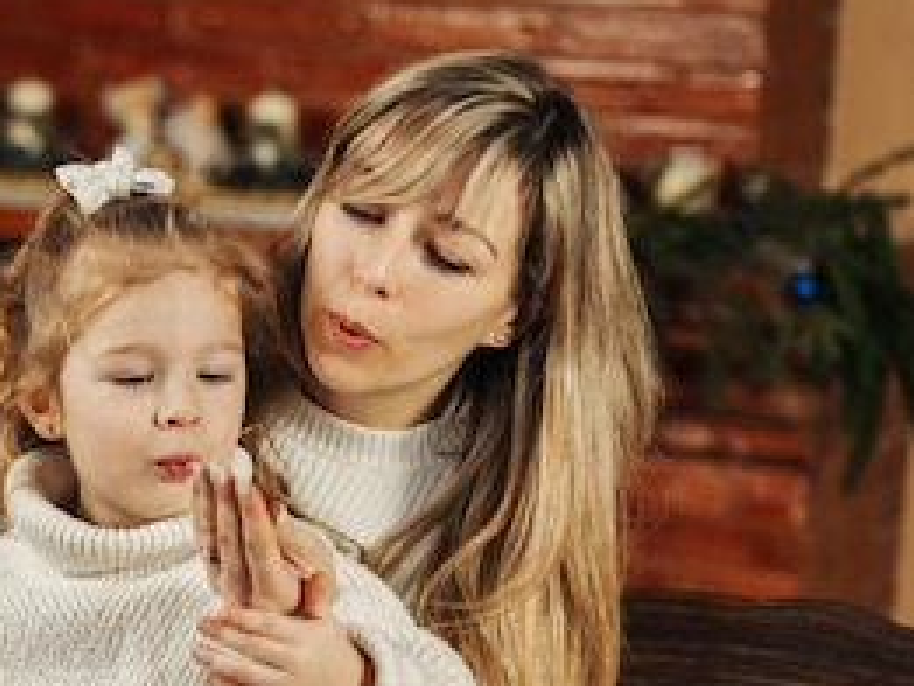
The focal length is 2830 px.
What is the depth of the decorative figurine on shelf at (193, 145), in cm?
412.1
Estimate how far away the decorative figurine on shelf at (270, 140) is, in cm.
408.2
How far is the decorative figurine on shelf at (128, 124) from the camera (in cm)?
419.5
